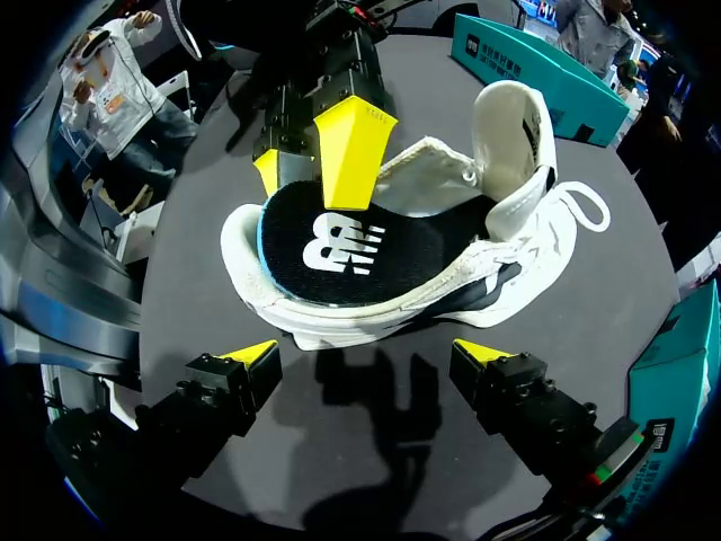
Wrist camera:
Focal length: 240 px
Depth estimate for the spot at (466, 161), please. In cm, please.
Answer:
11.7 centimetres from the camera.
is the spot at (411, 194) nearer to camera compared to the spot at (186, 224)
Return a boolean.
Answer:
true
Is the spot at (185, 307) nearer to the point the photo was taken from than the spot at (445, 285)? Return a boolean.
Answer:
false
